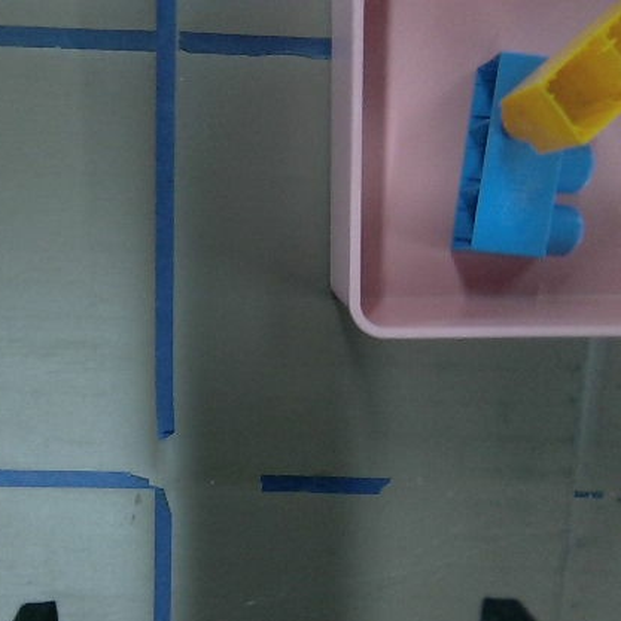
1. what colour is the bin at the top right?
The bin is pink.
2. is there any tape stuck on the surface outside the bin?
Yes, there are strips of tape on it.
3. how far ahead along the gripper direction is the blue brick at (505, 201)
195 millimetres
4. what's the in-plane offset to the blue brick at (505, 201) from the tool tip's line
right 127 millimetres, up 114 millimetres
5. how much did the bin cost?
Can't tell from a photo.
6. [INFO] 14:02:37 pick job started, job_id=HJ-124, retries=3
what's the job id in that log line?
The job id is HJ-124.
